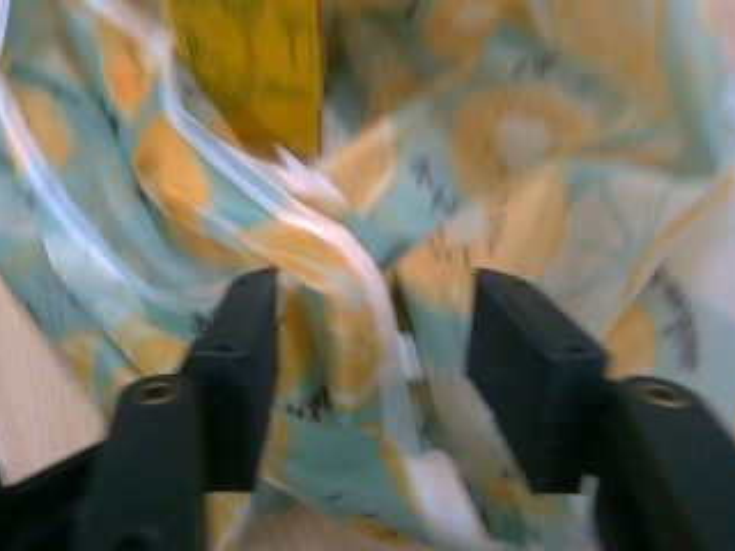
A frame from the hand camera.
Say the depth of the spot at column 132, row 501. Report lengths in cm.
Along the camera's viewing axis, the spot at column 132, row 501 is 4.8 centimetres out.
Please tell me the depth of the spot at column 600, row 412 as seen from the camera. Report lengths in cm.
Measured from the camera, the spot at column 600, row 412 is 7.3 centimetres away.
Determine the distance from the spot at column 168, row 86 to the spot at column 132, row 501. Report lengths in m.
As the crow flies, the spot at column 168, row 86 to the spot at column 132, row 501 is 0.123 metres.
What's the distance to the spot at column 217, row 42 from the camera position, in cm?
The estimated depth of the spot at column 217, row 42 from the camera is 13.8 centimetres.
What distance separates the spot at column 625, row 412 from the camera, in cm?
Measured from the camera, the spot at column 625, row 412 is 6.6 centimetres away.
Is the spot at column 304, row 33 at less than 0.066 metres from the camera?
Nope
